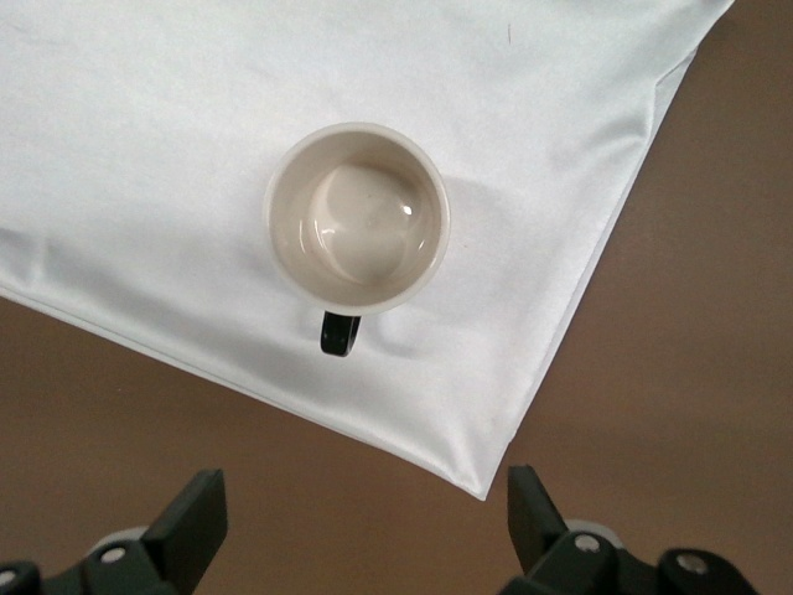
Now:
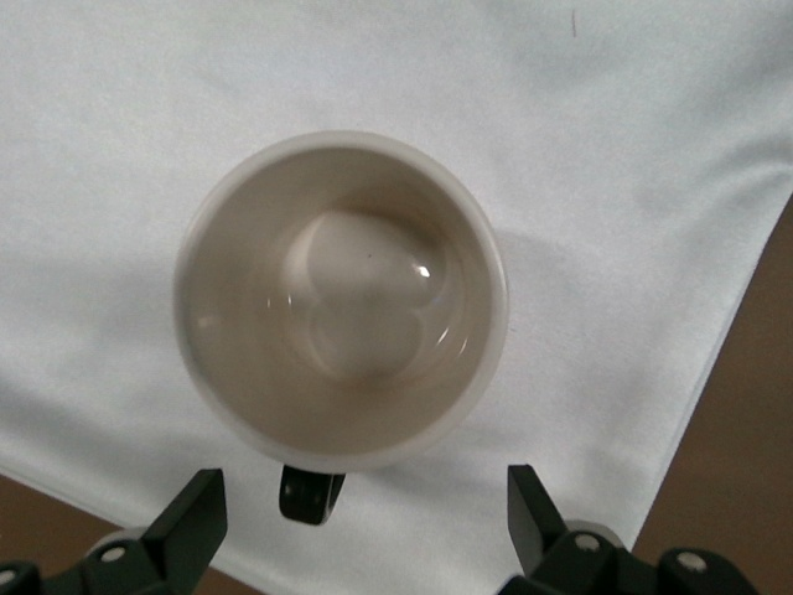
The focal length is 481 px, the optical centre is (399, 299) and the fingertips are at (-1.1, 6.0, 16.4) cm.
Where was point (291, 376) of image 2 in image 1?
[320, 274]
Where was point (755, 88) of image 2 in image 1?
[622, 84]
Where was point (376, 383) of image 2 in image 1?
[375, 281]
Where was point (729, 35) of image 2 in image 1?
[609, 46]
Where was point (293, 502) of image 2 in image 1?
[329, 342]
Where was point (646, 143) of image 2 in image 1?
[555, 119]
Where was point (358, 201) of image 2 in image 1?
[361, 159]
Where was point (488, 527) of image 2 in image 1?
[447, 375]
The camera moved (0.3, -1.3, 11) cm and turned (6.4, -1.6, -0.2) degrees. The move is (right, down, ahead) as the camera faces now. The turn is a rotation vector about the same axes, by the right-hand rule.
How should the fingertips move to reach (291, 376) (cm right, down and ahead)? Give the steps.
Same point in image 1: (320, 274)
Lens distortion: small
With the camera's turn undone = (320, 274) rotated by (-6.4, 1.6, 0.2) degrees = (334, 328)
Disparity in y = 328 − 376 = -48 px
Pixels from centre = 328 − 299 = 29 px
Depth = (focal length × move down − pixels from centre × move ahead) / disparity = (481 × (-1.3) − 29 × 11) / (-48) = (-625.3 − 319) / (-48) = -944.3 / (-48) = 19.7 cm
Right of the camera = (x − centre x) × depth / focal length = (291 − 399) × 19.7 / 481 = -4.4 cm
Down from the camera = (y − centre y) × depth / focal length = (376 − 299) × 19.7 / 481 = 3.2 cm
Offset = (right, down, depth) − fingertips = (-4.4, 3.2, 19.7) − (-1.1, 6.0, 16.4) = (-3.3, -2.8, 3.3) cm
Would the fingertips close on that exact spot? no
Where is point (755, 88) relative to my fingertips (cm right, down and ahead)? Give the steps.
Same point in image 1: (622, 84)
Lens distortion: small
With the camera's turn undone = (622, 84) rotated by (-6.4, 1.6, 0.2) degrees = (629, 144)
Disparity in x = 629 − 755 = -126 px
Pixels from centre = 629 − 399 = 230 px
Depth = (focal length × move right − pixels from centre × move ahead) / disparity = (481 × 0.3 − 230 × 11) / (-126) = (144.3 − 2530) / (-126) = -2385.7 / (-126) = 18.9 cm
Right of the camera ≈ 14.1 cm
Down from the camera ≈ -8.4 cm
Offset = (right, down, depth) − fingertips = (14.1, -8.4, 18.9) − (-1.1, 6.0, 16.4) = (15.2, -14.4, 2.5) cm
Would the fingertips close on that exact spot? no
